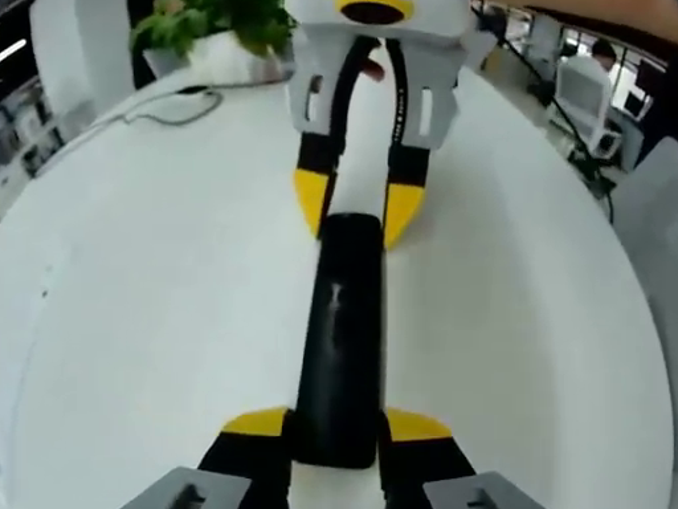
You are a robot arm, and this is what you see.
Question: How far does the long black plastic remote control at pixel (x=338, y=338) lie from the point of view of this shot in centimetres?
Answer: 12.0 centimetres

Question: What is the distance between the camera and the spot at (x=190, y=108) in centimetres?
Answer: 41.2 centimetres

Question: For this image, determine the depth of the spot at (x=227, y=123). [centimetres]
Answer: 33.6 centimetres

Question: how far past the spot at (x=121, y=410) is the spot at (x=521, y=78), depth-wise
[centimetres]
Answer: 283.2 centimetres

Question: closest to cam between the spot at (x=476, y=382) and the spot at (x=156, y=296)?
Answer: The spot at (x=476, y=382)

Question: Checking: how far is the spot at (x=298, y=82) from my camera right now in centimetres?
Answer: 12.6 centimetres

